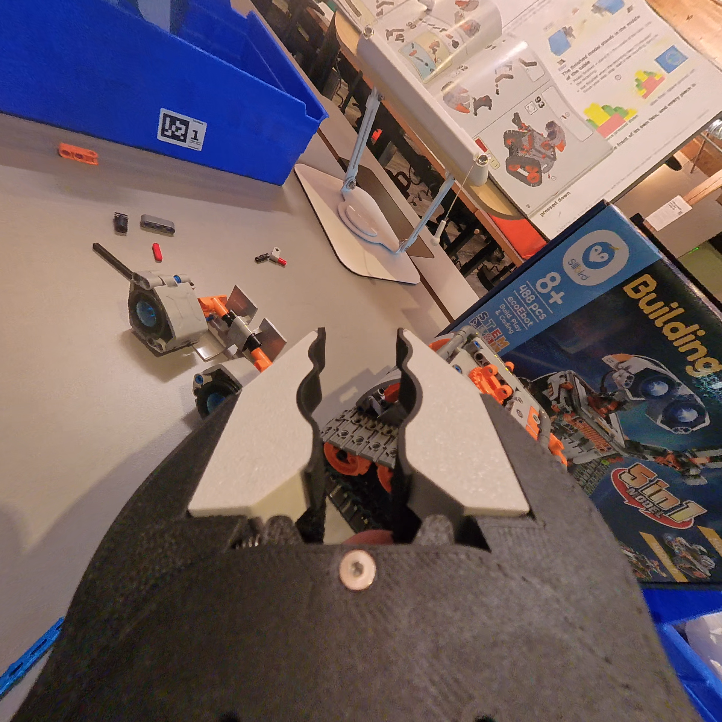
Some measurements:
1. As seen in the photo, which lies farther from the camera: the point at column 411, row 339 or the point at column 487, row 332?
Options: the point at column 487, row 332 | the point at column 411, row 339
the point at column 487, row 332
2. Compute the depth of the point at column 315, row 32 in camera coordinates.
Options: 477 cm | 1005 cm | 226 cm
226 cm
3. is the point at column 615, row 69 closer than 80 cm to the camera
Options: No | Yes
Yes
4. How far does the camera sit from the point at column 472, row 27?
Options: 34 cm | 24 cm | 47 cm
34 cm
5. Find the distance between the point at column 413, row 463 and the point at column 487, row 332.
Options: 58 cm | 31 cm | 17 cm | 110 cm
31 cm
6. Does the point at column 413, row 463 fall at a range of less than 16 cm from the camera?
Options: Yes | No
Yes
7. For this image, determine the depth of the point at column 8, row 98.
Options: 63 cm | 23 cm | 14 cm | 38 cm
23 cm
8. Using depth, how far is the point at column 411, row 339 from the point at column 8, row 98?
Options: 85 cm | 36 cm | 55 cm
36 cm
